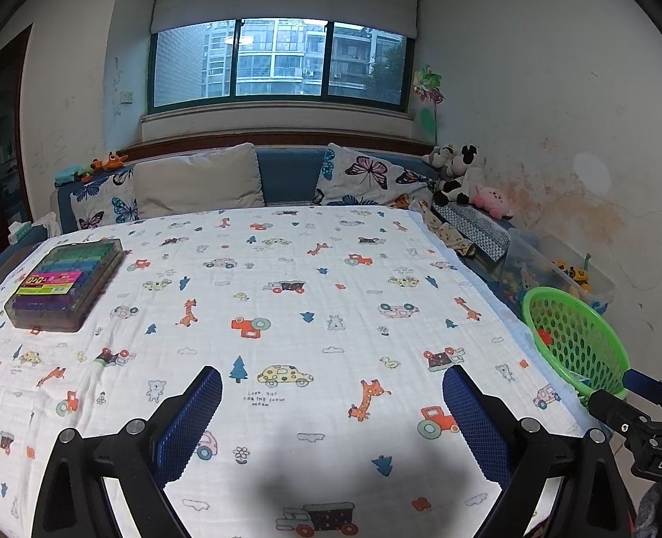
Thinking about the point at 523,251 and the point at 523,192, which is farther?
the point at 523,192

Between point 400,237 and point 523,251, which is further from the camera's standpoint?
point 523,251

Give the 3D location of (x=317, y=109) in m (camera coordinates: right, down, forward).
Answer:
(-0.096, -1.139, 1.760)

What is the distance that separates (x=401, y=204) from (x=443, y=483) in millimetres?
1242

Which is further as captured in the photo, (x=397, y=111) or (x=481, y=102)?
(x=397, y=111)

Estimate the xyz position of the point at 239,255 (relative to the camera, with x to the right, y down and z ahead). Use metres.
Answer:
(-0.148, -0.024, 0.436)

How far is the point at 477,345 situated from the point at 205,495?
0.32 metres

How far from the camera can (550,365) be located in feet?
0.86

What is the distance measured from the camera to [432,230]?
1.21 meters

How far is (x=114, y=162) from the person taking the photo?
1.06 metres

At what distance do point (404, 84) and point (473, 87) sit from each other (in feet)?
2.64

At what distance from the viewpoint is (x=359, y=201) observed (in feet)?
4.12

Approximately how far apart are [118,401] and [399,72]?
250.0 cm

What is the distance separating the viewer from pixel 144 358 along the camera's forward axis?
238mm

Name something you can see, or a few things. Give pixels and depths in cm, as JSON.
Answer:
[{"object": "cloth", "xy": [286, 300], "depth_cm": 34.7}]

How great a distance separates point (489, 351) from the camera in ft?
0.95

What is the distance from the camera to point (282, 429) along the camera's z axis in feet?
0.65

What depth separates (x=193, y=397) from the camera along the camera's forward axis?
0.08m
